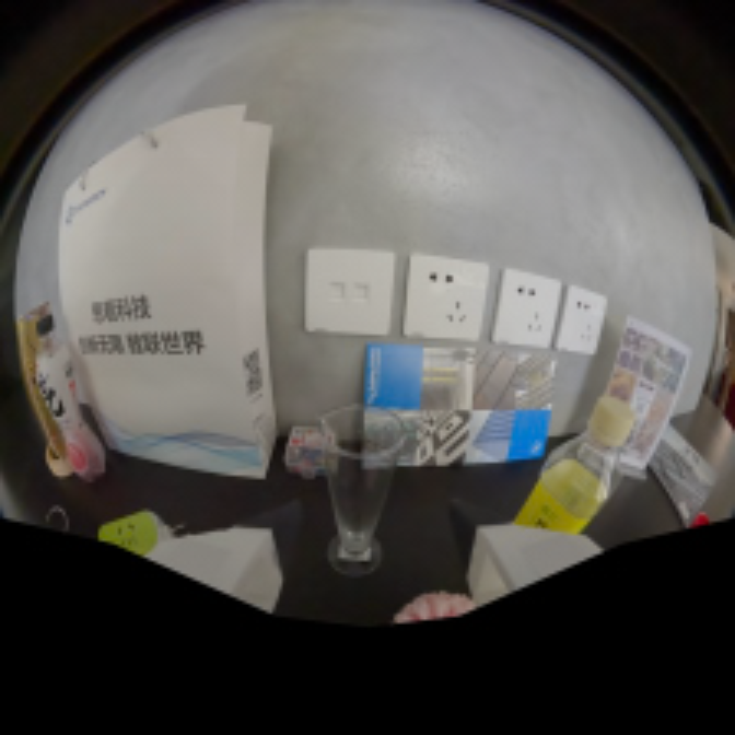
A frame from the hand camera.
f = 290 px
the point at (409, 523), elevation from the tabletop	0.000 metres.
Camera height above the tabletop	0.233 metres.
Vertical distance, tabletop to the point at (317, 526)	0.000 metres.
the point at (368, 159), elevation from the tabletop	0.326 metres.
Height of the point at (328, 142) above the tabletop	0.346 metres.
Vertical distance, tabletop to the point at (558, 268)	0.244 metres.
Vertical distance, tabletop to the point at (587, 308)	0.204 metres.
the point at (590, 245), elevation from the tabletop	0.290 metres.
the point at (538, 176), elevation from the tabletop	0.353 metres.
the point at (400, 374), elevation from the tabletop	0.102 metres.
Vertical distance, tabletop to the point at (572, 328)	0.174 metres.
